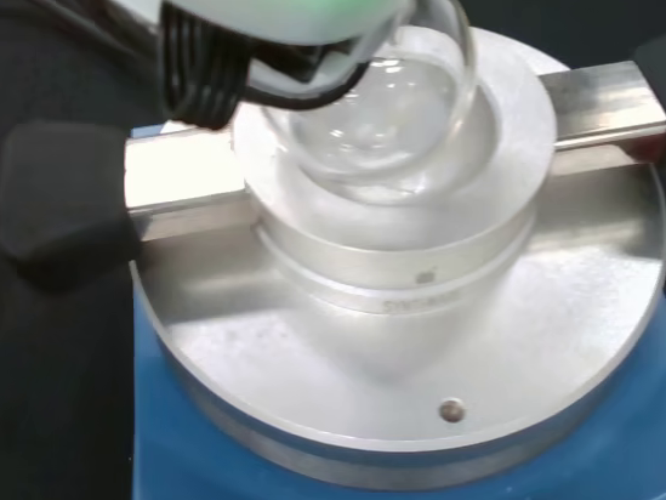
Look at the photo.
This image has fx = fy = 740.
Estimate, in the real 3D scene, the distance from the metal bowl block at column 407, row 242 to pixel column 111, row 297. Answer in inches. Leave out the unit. 7
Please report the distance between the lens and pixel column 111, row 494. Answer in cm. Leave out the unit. 25
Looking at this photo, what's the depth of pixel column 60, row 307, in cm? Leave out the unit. 29
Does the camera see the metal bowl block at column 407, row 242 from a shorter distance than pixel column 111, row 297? yep
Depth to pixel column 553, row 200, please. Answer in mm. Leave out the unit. 197
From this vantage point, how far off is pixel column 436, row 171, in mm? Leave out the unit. 176
